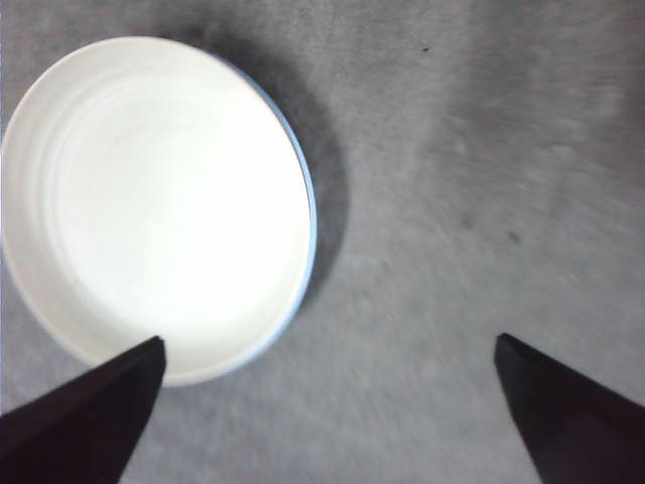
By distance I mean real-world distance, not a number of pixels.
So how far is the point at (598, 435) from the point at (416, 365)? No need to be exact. It's about 19 cm.
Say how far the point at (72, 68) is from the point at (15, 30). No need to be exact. My estimate is 9 cm.
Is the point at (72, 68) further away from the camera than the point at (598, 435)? yes
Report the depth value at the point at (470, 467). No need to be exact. 27 cm or so.
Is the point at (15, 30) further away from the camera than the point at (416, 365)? yes
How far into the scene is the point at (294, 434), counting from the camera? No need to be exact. I'd say 30 cm.
